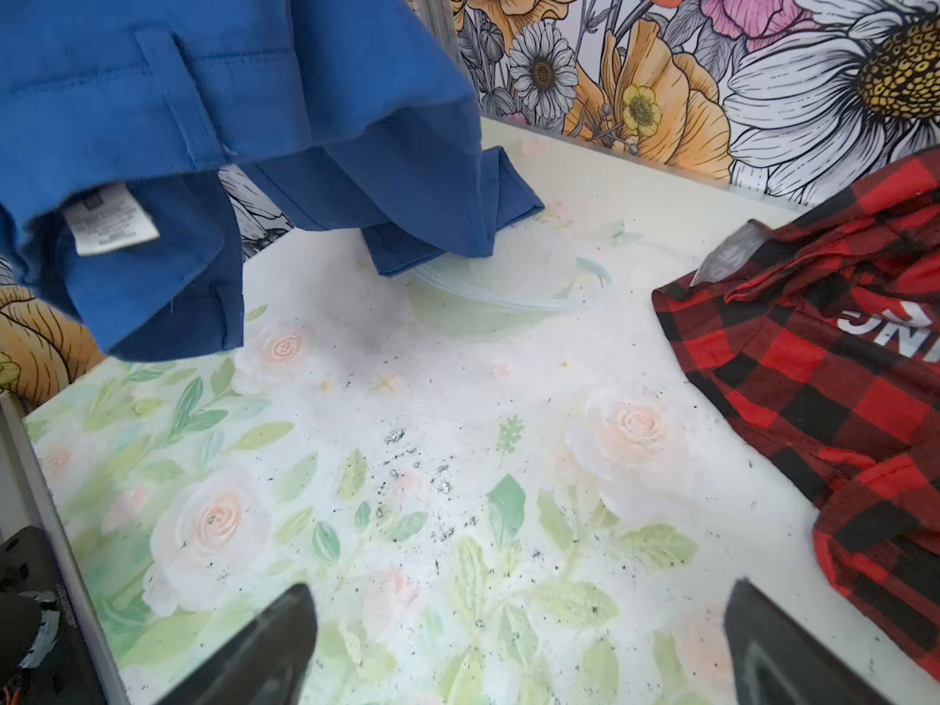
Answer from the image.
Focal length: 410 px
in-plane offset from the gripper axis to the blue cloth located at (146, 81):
Left by 14 centimetres, up by 11 centimetres
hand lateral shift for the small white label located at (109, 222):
Left by 18 centimetres
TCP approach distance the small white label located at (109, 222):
13 centimetres
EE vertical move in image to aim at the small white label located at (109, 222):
Up
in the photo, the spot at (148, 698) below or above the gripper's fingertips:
Below
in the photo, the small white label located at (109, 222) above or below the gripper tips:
Above
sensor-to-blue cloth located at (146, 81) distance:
16 centimetres
